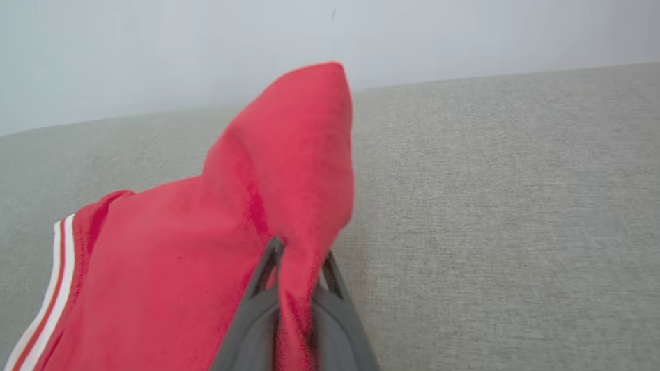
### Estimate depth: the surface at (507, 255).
184 mm

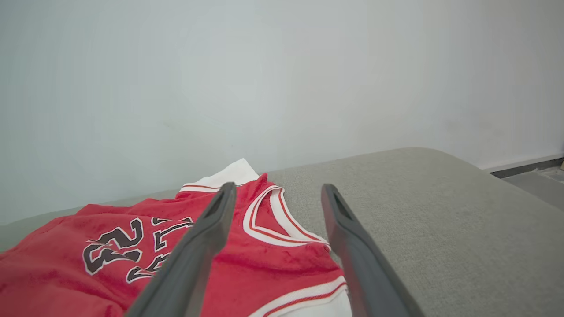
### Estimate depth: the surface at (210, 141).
674 mm

